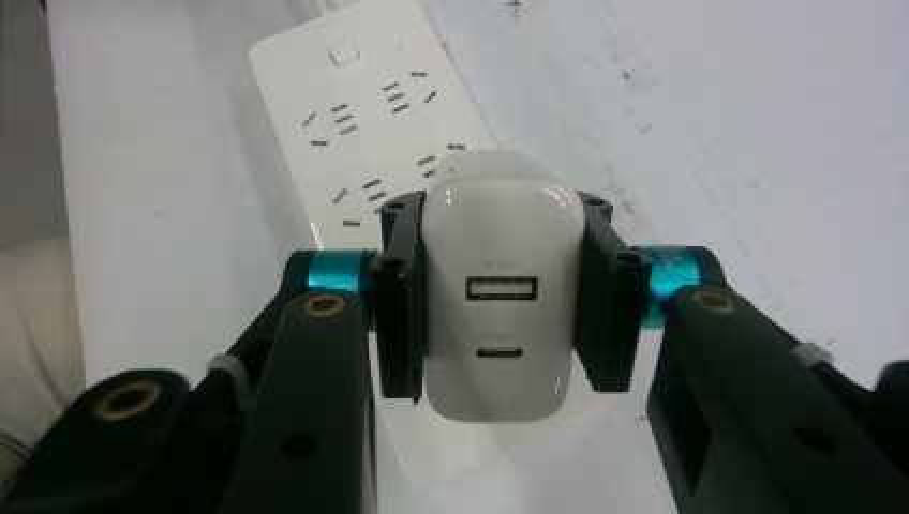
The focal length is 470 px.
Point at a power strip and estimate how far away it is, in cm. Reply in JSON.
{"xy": [374, 112], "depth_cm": 20.8}
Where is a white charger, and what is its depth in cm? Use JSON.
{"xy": [502, 215], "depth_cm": 9.2}
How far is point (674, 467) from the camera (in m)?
0.071
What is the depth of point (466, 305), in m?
0.099
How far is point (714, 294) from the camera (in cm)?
7.6
